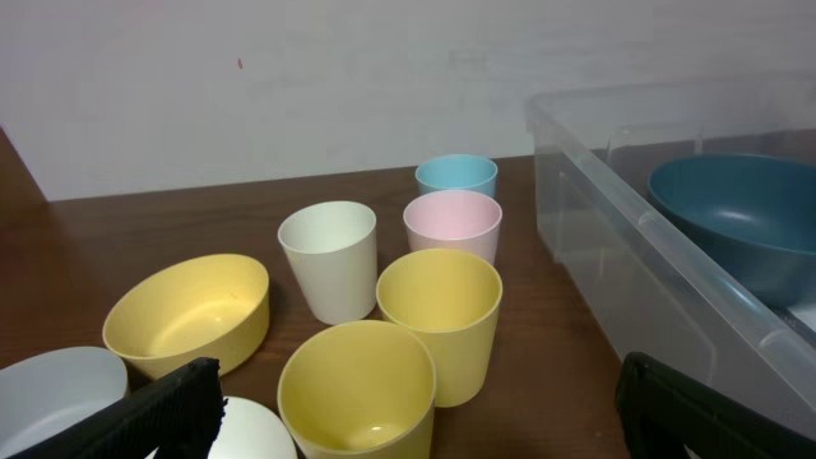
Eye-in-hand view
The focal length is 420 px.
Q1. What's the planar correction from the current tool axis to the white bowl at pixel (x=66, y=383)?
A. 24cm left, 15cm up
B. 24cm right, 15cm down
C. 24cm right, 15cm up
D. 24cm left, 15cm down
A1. D

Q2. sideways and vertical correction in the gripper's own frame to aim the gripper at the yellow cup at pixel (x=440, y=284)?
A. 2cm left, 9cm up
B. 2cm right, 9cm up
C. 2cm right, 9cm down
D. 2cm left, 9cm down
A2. C

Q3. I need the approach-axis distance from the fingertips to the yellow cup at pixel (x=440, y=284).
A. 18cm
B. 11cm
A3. A

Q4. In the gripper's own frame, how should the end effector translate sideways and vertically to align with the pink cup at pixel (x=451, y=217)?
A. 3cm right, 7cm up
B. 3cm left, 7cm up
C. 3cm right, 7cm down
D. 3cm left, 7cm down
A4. C

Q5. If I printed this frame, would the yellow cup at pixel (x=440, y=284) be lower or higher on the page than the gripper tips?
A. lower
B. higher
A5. B

